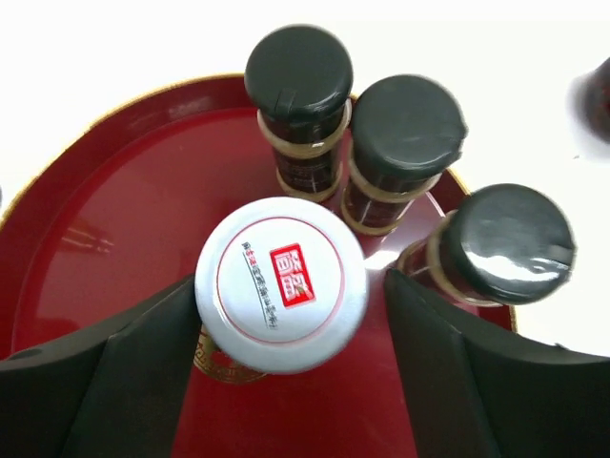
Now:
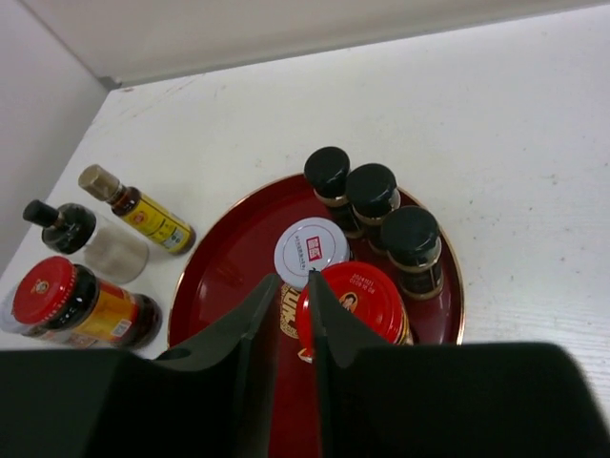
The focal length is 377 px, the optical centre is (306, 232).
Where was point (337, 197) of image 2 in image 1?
[317, 143]
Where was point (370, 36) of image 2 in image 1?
out of view
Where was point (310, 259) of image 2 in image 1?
[286, 301]
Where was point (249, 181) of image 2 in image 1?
[102, 84]
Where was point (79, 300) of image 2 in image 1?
out of view
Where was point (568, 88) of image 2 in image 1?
out of view
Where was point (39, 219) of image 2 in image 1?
out of view
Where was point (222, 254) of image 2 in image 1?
[64, 227]
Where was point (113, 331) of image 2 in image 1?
out of view
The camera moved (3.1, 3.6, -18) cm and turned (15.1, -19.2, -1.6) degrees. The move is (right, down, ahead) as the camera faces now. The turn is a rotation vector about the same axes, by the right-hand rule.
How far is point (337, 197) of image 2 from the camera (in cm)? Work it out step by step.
Same point in image 1: (317, 143)
Lens distortion: small
Without the rotation = (317, 143) rotated by (-15.1, 19.2, 1.6) degrees = (450, 244)
Shift in x = 450 - 337 = 113 px
Pixels from centre = 450 - 306 = 144 px
Depth = (focal length * move right - pixels from centre * move ahead) / shift = (377 * 3.1 - 144 * (-18)) / 113 = (1168.7 - (-2592)) / 113 = 3760.7 / 113 = 33.3 cm
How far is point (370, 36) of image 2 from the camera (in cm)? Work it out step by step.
Same point in image 1: out of view, so can't triangulate
Estimated depth: about 56.3 cm
